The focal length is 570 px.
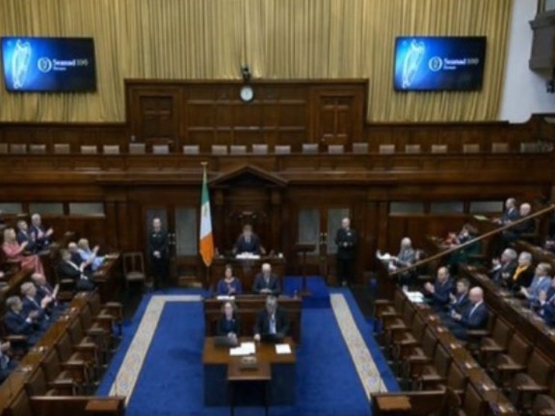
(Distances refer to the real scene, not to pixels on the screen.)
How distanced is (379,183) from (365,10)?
192 inches

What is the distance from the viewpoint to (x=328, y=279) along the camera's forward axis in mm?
12807

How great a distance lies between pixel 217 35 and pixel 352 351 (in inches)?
347

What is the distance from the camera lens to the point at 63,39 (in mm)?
13951

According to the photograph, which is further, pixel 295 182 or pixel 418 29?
pixel 418 29

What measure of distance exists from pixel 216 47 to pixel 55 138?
481 cm

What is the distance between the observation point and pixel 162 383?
8171mm

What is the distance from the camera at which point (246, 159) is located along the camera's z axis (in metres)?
12.3

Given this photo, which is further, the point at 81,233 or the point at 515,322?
the point at 81,233

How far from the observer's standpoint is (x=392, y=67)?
14.6 metres

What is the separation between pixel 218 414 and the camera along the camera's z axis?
7436mm

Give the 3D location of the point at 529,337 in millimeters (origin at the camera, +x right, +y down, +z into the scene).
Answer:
(3430, 1763, 7844)

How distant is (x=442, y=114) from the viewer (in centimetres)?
1487

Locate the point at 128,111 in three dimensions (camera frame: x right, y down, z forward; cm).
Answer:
(-377, -244, 1428)

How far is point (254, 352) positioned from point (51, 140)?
960 centimetres

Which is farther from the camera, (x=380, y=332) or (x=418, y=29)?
(x=418, y=29)

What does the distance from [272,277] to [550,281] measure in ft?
14.7

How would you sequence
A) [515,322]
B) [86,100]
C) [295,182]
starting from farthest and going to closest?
[86,100] > [295,182] > [515,322]

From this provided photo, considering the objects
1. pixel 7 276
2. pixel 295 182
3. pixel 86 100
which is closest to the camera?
pixel 7 276

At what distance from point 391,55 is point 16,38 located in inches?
370

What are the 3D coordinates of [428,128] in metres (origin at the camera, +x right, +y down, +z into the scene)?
(3.91, -2.06, 14.81)

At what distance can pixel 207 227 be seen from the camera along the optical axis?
10916 millimetres

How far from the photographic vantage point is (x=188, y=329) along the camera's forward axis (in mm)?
10104
